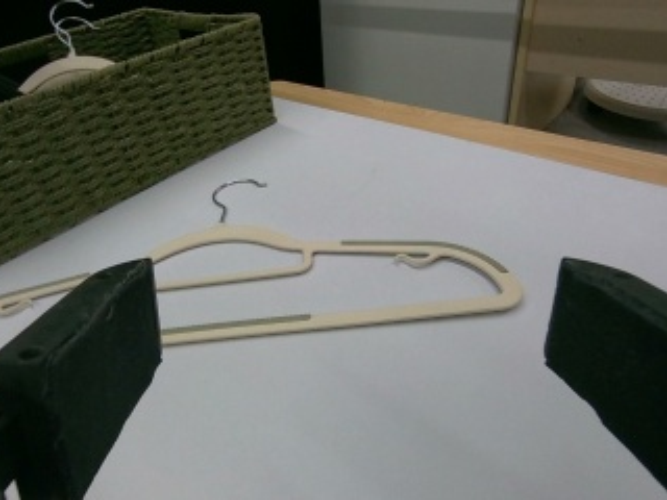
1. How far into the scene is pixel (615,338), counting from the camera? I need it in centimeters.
8.0 centimeters.
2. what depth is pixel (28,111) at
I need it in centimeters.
35.2 centimeters.
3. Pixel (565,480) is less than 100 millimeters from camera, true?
No.
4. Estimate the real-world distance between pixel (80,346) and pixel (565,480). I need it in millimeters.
216 millimeters.
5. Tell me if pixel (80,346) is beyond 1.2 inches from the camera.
Yes.
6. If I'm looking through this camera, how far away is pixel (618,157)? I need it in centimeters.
44.8 centimeters.
